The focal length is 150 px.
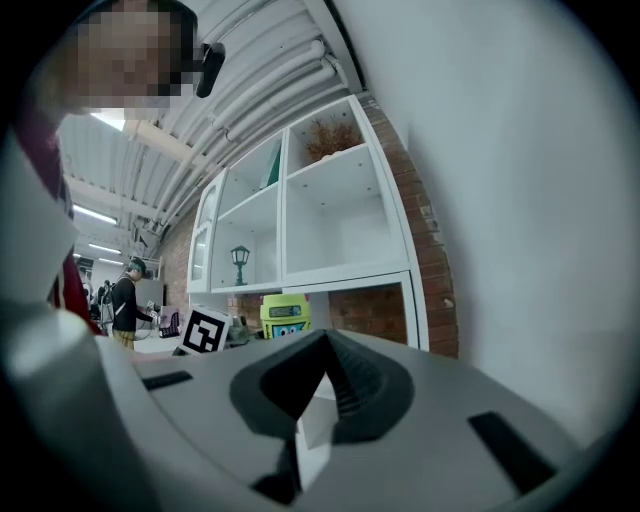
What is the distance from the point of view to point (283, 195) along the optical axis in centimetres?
42.7

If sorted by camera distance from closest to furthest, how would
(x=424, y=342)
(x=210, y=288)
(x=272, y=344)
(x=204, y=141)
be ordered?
(x=272, y=344)
(x=424, y=342)
(x=210, y=288)
(x=204, y=141)

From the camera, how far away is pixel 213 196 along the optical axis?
696 millimetres

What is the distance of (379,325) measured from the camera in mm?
527

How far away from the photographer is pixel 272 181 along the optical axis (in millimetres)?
485

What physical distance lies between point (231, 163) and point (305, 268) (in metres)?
1.654

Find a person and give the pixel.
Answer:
(124, 300)

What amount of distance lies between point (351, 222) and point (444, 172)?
0.363 m

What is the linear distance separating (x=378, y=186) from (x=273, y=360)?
565 mm

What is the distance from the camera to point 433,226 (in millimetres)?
511

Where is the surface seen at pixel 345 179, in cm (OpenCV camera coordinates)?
(7.2, -24.2, 45.7)

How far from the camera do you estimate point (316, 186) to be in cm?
48.1

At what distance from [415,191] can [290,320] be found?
2.231 ft

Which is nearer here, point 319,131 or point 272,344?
point 272,344

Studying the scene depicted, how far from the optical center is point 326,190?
1.657ft

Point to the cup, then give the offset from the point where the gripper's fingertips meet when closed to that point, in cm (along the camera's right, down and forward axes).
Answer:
(284, 314), offset (-5.0, 3.7, 10.4)

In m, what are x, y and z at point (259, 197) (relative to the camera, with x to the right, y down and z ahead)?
(-0.231, -0.206, 0.504)

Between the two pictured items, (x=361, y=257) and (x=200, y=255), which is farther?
(x=200, y=255)

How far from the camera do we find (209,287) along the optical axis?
53.1 cm
